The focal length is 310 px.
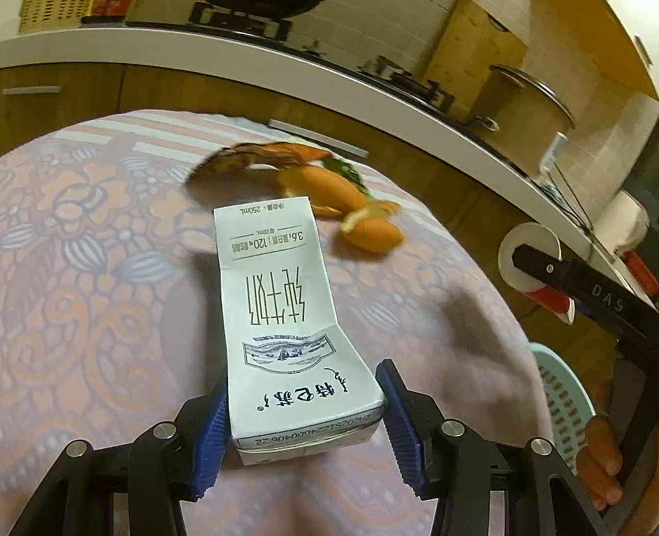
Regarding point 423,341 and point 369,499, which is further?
point 423,341

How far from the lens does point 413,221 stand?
33.6 cm

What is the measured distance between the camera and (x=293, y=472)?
0.377ft

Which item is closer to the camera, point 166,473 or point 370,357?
point 166,473

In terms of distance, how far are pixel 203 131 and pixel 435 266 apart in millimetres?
283

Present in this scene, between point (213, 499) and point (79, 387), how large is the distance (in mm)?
76

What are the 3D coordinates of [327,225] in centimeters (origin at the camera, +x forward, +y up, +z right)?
(26.7, 3.7, -0.2)

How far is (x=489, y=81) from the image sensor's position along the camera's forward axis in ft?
2.029

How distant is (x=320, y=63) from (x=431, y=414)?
0.493 m

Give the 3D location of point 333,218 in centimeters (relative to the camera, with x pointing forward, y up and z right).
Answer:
(27.9, 4.5, 0.4)

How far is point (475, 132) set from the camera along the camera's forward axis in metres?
0.657

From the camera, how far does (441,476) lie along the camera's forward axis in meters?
0.061

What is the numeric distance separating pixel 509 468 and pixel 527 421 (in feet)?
0.649

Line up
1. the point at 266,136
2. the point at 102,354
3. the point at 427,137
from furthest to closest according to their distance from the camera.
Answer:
1. the point at 427,137
2. the point at 266,136
3. the point at 102,354

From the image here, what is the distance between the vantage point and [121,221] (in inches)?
6.73

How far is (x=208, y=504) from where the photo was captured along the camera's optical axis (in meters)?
0.090

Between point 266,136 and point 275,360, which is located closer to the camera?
point 275,360

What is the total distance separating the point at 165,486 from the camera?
0.160ft

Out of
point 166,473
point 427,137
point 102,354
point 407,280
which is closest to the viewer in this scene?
point 166,473

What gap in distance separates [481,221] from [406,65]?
0.616 metres

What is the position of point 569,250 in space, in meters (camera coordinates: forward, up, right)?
(0.604, 0.055, 0.593)

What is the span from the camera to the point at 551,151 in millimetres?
586

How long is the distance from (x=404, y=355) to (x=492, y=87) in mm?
747
